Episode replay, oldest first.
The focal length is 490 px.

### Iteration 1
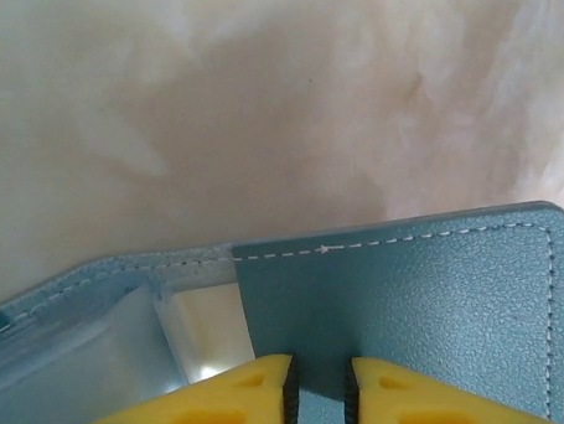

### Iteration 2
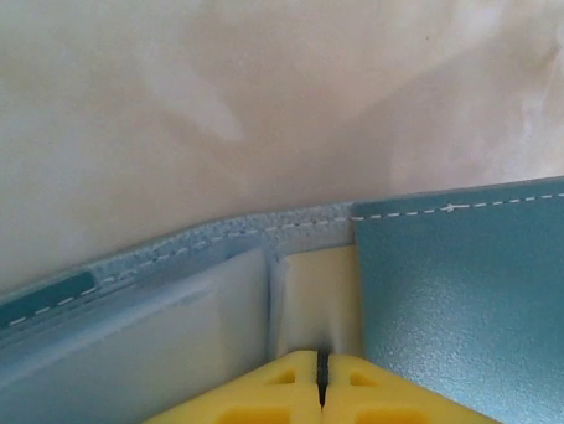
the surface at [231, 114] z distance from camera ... 7.7cm.
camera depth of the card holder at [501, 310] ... 9.2cm.
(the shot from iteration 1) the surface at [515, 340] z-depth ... 9.0cm.
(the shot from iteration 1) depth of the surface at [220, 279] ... 11.4cm.
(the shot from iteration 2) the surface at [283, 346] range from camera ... 9.0cm.
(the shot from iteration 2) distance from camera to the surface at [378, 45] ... 8.6cm.
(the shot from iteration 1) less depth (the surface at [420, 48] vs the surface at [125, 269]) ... The surface at [125, 269].
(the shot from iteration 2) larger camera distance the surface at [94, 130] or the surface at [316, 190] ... The surface at [316, 190].
